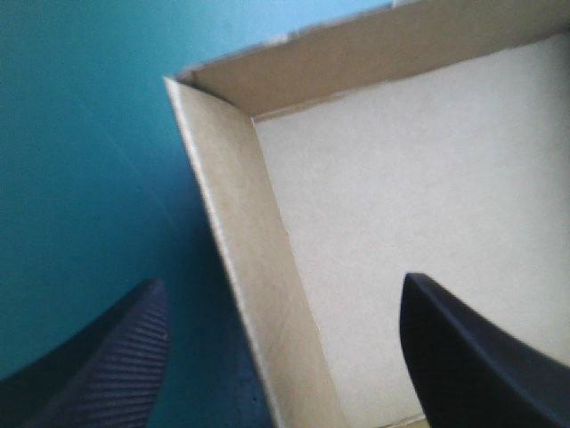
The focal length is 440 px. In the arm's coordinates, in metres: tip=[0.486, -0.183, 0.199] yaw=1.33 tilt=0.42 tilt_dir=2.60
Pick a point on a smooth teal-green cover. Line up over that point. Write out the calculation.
Smooth teal-green cover: pixel (101, 211)
Spot straight below the gripper: (256, 260)
Offset right in the picture: about -0.080 m
Offset up in the picture: about 0.029 m
Picture right, in the arm's axes = (cos(yaw), sin(yaw)) = (cos(1.33), sin(1.33)) = (0.238, 0.971)
Picture up, in the arm's axes = (-sin(yaw), cos(yaw)) = (-0.971, 0.238)
Move = offset right * picture right + offset up * picture up = -0.080 * (0.238, 0.971) + 0.029 * (-0.971, 0.238) = (-0.047, -0.071) m
Goal = tip + move = (0.486, -0.183) + (-0.047, -0.071) = (0.439, -0.254) m
Length of the move = sqrt((-0.047)^2 + (-0.071)^2) = 0.085 m
Lined up before moving (within 0.02 m)? 0.085 >= 0.02, so no
